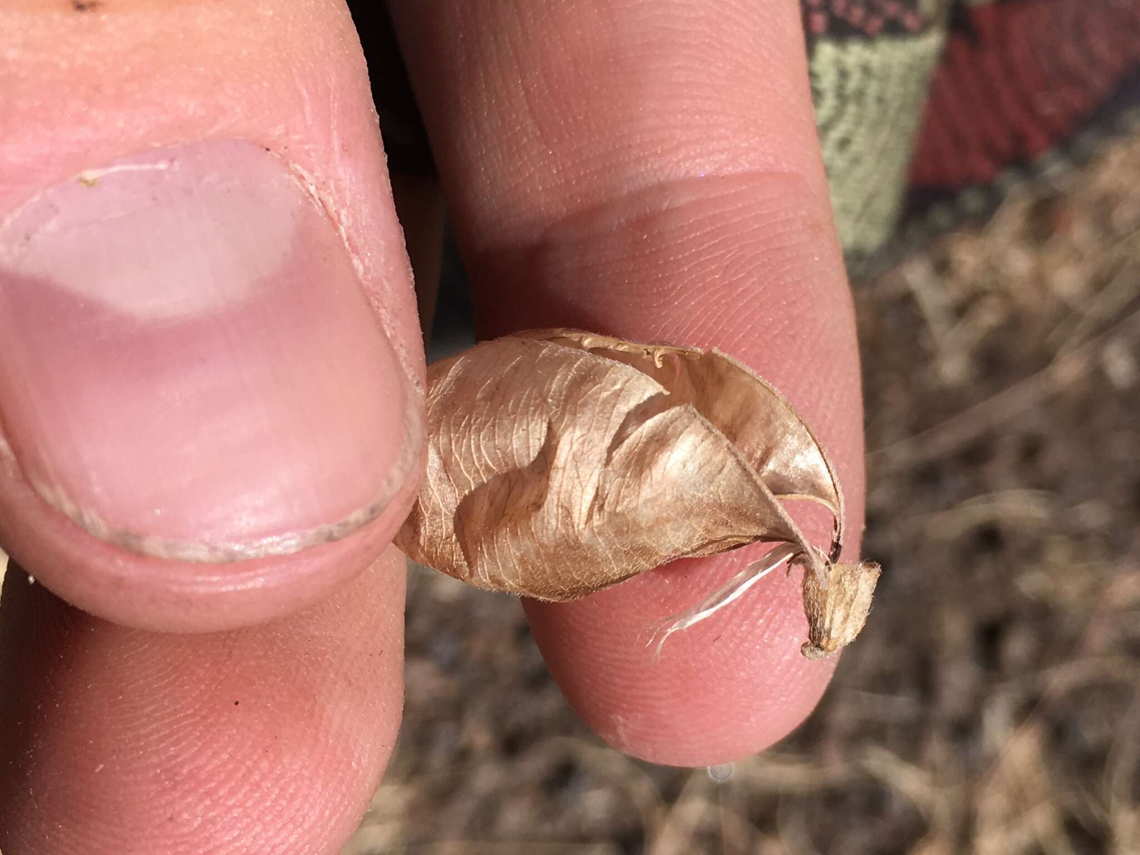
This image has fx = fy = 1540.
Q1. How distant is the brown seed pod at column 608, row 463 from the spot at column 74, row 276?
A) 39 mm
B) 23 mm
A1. B

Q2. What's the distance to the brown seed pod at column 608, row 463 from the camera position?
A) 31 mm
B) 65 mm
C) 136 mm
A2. B

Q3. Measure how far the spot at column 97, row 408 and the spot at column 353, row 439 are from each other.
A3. 10 mm

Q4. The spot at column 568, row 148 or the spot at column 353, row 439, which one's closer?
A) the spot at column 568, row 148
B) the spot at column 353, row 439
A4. B

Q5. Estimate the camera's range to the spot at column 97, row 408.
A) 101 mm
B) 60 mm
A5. B

